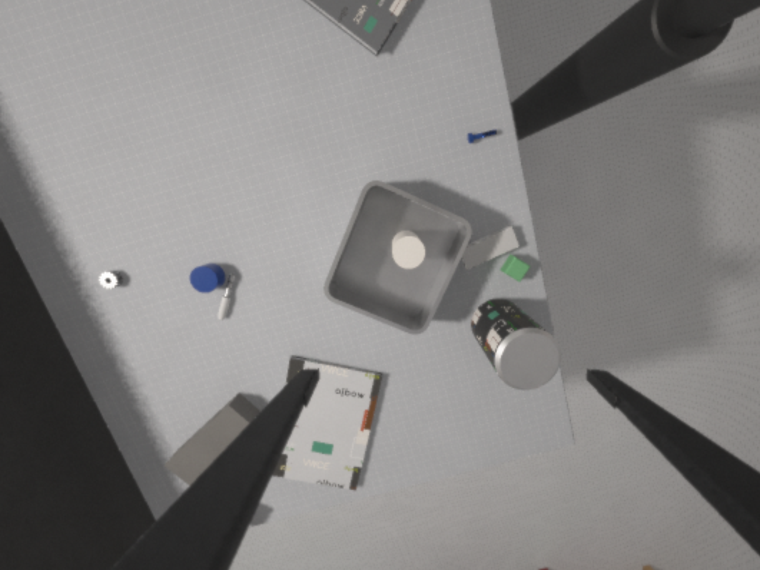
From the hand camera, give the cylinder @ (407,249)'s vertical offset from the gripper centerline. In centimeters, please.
up: 0.8 centimeters

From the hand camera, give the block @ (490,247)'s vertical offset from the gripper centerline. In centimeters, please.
up: 0.2 centimeters

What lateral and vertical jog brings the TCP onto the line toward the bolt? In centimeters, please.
right: 6.7 centimeters, up: 12.7 centimeters

